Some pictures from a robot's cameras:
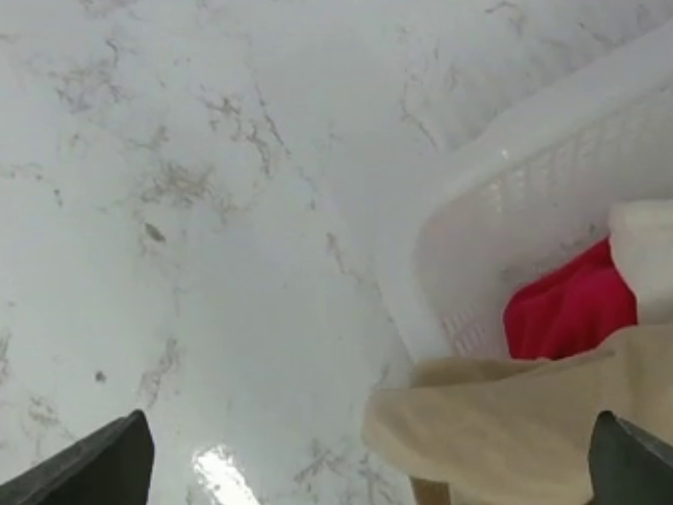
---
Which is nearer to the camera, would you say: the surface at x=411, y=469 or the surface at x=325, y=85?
the surface at x=411, y=469
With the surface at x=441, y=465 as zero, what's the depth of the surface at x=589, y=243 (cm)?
9.7 cm
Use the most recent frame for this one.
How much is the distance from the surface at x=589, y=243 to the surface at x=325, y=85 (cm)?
15.0 cm
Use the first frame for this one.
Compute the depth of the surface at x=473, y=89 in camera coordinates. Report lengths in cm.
38.5 cm
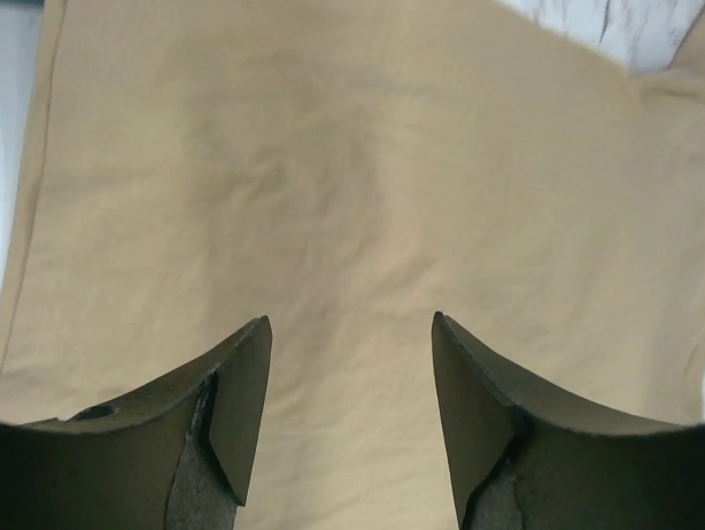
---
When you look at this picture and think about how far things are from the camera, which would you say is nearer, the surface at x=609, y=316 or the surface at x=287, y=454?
the surface at x=287, y=454
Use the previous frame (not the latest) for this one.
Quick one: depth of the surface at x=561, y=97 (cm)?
27.9 cm
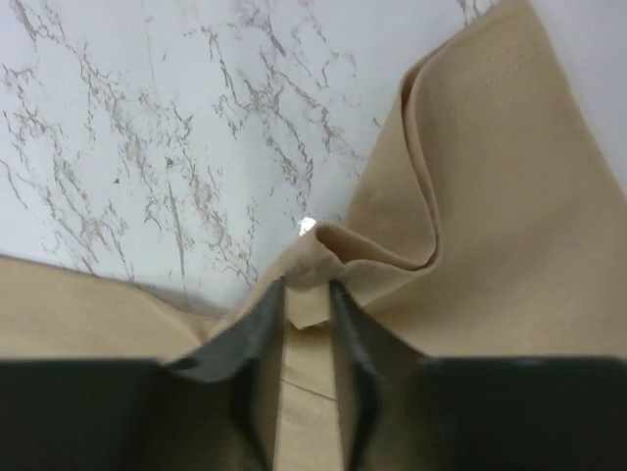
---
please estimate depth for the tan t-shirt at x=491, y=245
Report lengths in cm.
15.8 cm
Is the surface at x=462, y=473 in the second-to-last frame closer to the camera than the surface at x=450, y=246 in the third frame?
yep
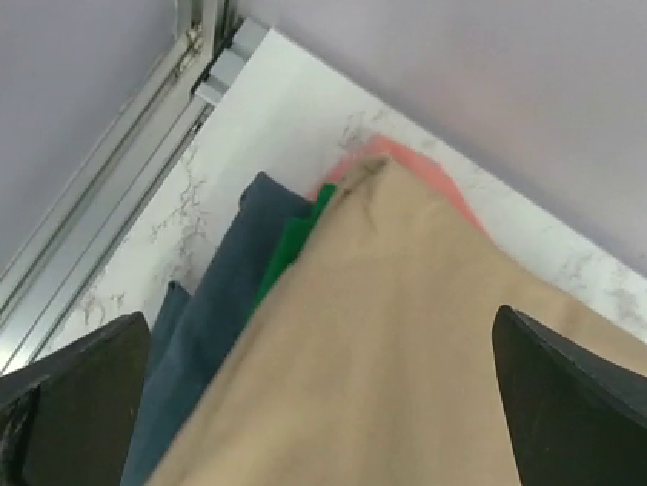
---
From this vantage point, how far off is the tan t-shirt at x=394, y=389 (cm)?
29.3 cm
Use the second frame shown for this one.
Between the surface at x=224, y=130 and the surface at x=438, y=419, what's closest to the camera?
the surface at x=224, y=130
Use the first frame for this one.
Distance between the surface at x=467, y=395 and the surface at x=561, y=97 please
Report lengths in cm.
11.1 cm
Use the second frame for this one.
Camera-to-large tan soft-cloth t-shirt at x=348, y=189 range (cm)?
31.8 cm
